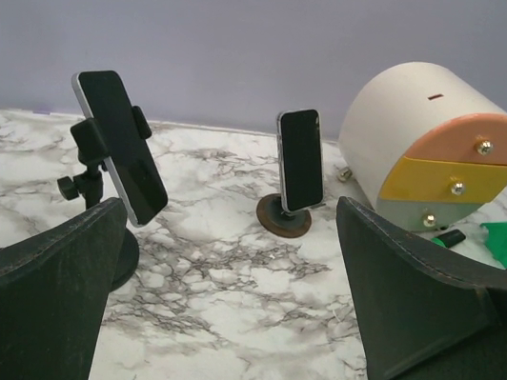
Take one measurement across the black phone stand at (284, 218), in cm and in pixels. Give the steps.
Physical size ≈ 9.2 cm
Edges: (259, 203), (307, 232)
Apparent size = √((307 - 259)² + (232 - 203)²) = 56 px
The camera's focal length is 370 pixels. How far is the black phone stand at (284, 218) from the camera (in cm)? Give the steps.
Depth = focal length × physical size / apparent size = 370 × 9.2 / 56 = 60.8 cm
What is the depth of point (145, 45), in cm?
65.2
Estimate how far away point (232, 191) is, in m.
0.641
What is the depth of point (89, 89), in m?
0.318
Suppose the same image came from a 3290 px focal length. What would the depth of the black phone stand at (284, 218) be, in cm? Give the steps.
Depth = focal length × physical size / apparent size = 3290 × 9.2 / 56 = 540.5 cm
